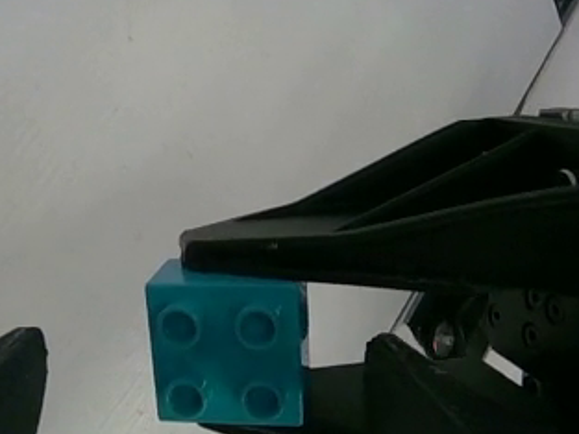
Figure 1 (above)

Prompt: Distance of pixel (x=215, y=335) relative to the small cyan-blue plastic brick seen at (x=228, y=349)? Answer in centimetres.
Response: 0.4 cm

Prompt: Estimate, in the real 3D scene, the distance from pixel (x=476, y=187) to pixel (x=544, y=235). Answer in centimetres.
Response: 3.5 cm

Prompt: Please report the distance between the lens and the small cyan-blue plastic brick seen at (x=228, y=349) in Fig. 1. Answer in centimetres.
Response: 14.3 cm

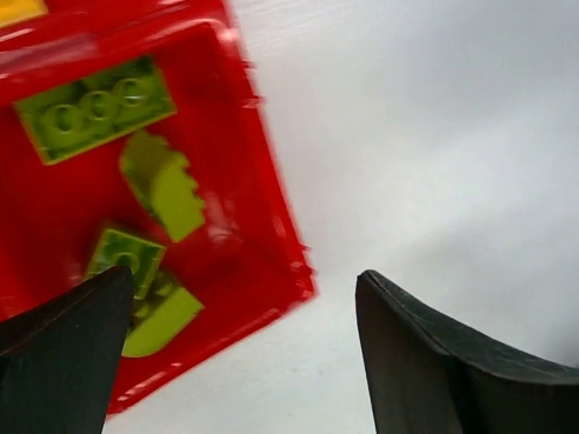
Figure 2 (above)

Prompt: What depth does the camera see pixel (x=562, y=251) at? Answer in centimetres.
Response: 46.1 cm

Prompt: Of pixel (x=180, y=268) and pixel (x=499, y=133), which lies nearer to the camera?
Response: pixel (x=180, y=268)

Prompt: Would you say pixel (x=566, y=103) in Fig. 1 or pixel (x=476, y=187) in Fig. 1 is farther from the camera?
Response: pixel (x=566, y=103) in Fig. 1

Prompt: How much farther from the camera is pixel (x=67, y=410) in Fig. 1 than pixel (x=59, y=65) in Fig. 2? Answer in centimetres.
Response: 19.6 cm

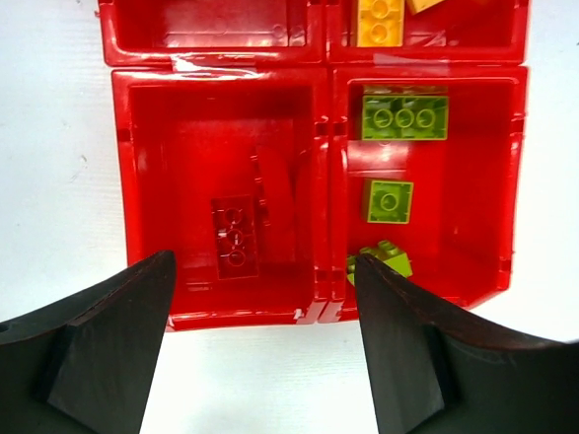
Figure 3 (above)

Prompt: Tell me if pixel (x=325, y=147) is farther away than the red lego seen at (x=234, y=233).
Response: no

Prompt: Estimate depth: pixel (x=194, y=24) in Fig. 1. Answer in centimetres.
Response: 38.2 cm

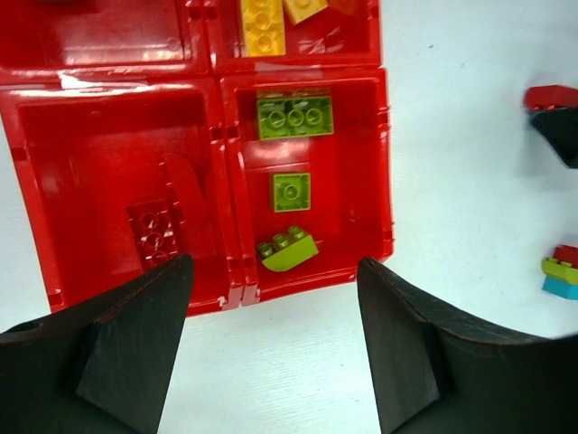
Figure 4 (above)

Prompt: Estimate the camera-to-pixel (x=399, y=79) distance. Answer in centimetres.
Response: 33.3 cm

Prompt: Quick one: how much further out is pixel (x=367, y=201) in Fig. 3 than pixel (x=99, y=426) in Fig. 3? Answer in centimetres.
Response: 20.3 cm

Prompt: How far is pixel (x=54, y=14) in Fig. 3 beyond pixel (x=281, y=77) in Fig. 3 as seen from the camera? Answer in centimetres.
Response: 5.0 cm

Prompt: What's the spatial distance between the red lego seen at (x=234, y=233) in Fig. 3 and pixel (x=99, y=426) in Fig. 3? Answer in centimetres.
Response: 21.3 cm

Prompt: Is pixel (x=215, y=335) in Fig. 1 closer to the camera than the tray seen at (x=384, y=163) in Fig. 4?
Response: yes

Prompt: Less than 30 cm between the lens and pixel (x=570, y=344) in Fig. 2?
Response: no

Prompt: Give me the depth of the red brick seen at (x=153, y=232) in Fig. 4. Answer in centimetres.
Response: 27.6 cm

